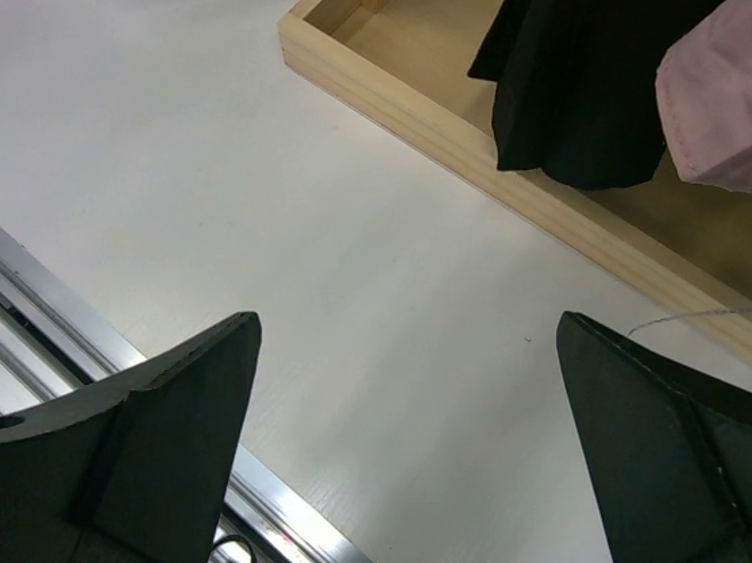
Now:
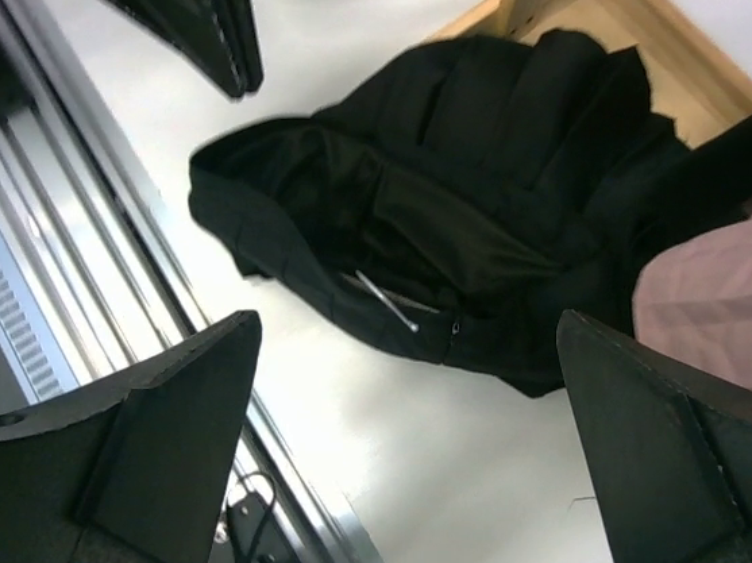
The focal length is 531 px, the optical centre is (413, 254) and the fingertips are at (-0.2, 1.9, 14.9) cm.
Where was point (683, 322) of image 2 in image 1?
[720, 70]
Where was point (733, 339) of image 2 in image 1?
out of view
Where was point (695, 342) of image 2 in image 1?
[738, 86]
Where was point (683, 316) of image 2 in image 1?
[720, 61]
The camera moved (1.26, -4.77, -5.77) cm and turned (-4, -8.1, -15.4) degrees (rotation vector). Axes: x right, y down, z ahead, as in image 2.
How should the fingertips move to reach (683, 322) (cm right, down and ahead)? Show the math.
In image 1: (720, 70)
Lens distortion: small
With the camera's turn undone = (720, 70) rotated by (4, 8.1, 15.4) degrees = (888, 117)
Shift in x = 888 − 683 = 205 px
Pixels from centre = 888 − 413 = 475 px
Depth = (focal length × move right − pixels from centre × move ahead) / shift = (531 × 1.26 − 475 × (-5.77)) / 205 = (669.06 − (-2740.75)) / 205 = 3409.81 / 205 = 16.6 cm
Right of the camera = (x − centre x) × depth / focal length = (683 − 413) × 16.6 / 531 = 8.4 cm
Down from the camera = (y − centre y) × depth / focal length = (322 − 254) × 16.6 / 531 = 2.1 cm
From the fingertips = (right, down, depth) − fingertips = (8.4, 2.1, 16.6) − (-0.2, 1.9, 14.9) = (8.6, 0.2, 1.7) cm
Between the fingers? no
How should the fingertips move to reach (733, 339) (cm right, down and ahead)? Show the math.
In image 1: out of view, so can't triangulate
Depth by eye ≈ 15.9 cm
Right of the camera = (x − centre x) × depth / focal length = (733 − 413) × 15.9 / 531 = 9.6 cm
Down from the camera = (y − centre y) × depth / focal length = (339 − 254) × 15.9 / 531 = 2.5 cm
From the fingertips = (right, down, depth) − fingertips = (9.6, 2.5, 15.9) − (-0.2, 1.9, 14.9) = (9.8, 0.6, 1.0) cm
Between the fingers? no
